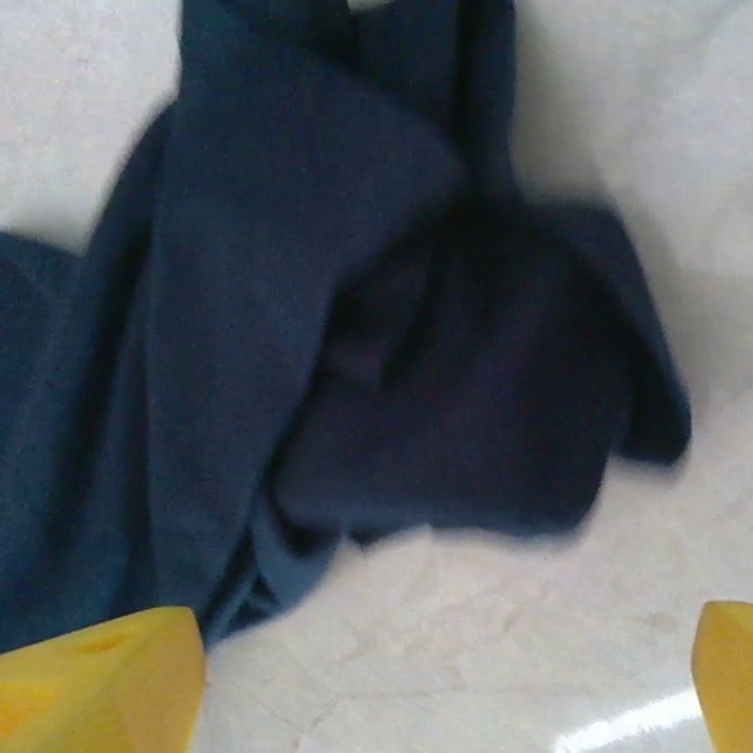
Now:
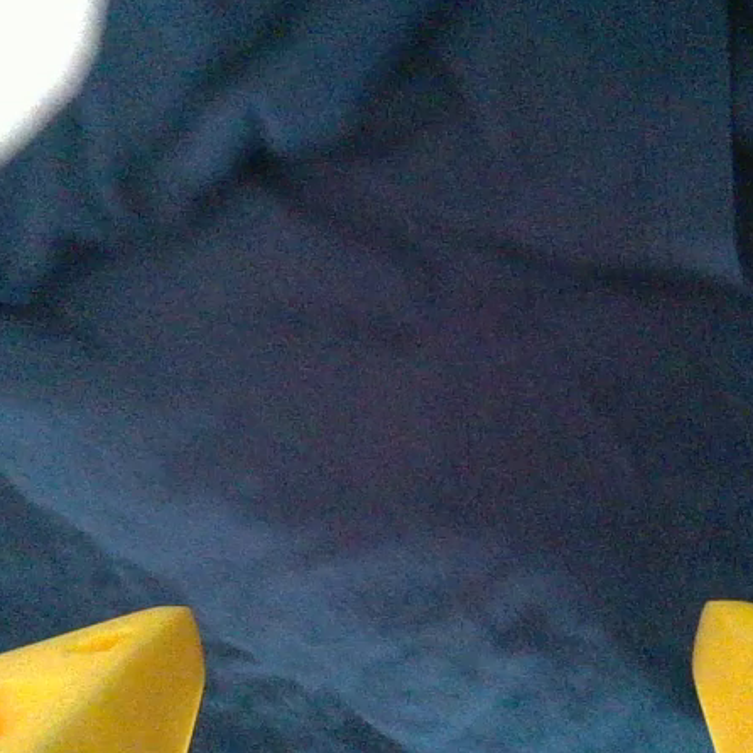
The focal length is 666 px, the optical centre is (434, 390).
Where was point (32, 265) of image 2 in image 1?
[55, 300]
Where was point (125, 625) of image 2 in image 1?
on the gripper
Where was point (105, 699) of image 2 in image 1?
on the gripper
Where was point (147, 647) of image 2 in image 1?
on the gripper
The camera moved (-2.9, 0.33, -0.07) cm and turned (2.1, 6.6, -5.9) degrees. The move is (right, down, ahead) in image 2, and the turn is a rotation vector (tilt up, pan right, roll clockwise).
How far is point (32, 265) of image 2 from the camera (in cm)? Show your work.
In image 1: (55, 300)
Lens distortion: small
With the camera's turn undone = (55, 300) rotated by (-2.1, -6.6, 5.9) degrees = (-40, 274)
Parallax in x = -40 − 32 = -72 px
Pixels from centre = -40 − 434 = -474 px
Depth = (focal length × move right − pixels from centre × move ahead) ÷ parallax = (666 × (-2.9) − (-474) × (-0.07)) ÷ (-72) = (-1931.4 − 33.18) ÷ (-72) = -1964.58 ÷ (-72) = 27.3 cm
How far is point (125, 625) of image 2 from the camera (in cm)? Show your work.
In image 1: it moves with the camera, so can't triangulate
Estimated depth ≈ 8.4 cm
